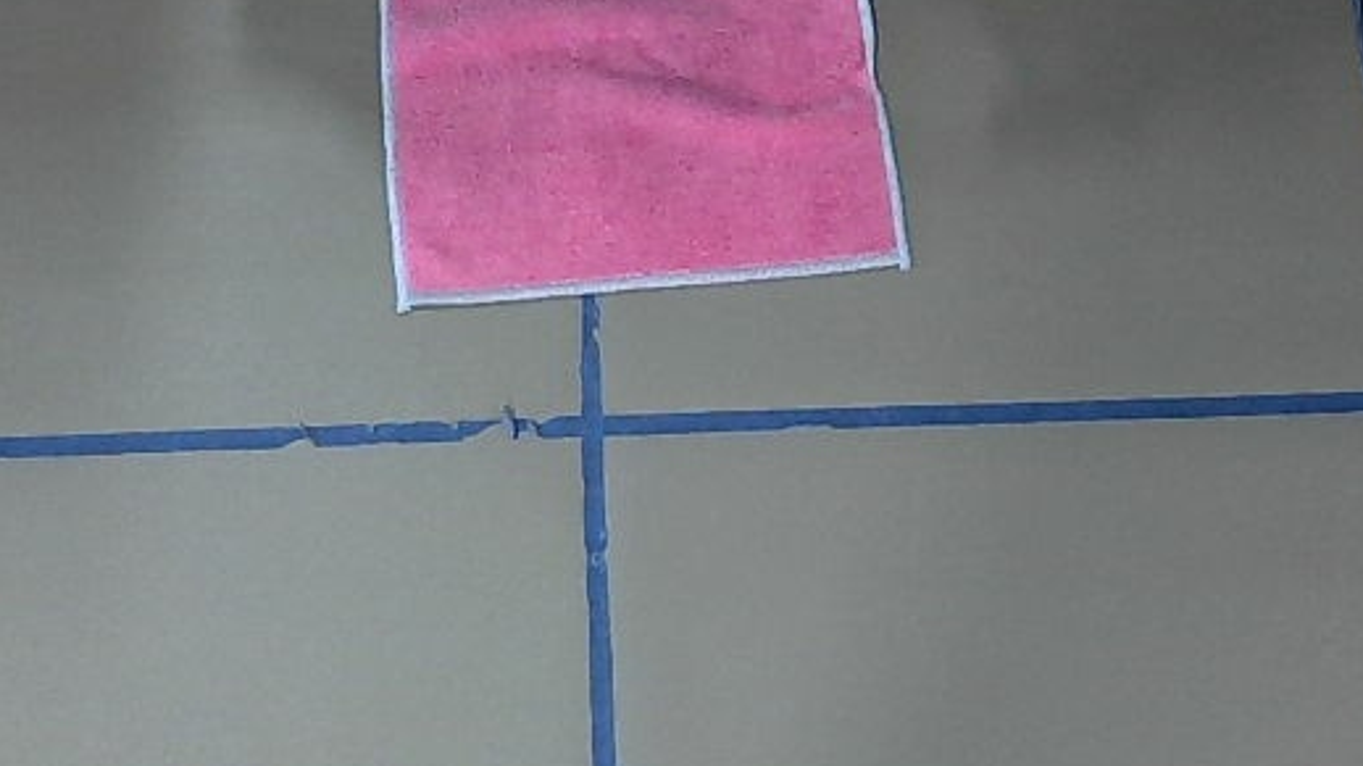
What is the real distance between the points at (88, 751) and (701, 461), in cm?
29.0
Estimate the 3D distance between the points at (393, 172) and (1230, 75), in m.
0.42
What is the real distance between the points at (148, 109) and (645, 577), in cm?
33.7
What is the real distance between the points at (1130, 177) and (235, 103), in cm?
44.3
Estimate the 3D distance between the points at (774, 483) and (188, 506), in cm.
26.3
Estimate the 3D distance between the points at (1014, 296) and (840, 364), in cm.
9.3
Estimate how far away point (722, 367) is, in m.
0.85
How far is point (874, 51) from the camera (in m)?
0.92
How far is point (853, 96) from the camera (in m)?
0.90
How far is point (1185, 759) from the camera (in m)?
0.78
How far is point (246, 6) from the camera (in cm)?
91.7
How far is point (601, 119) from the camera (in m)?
0.89
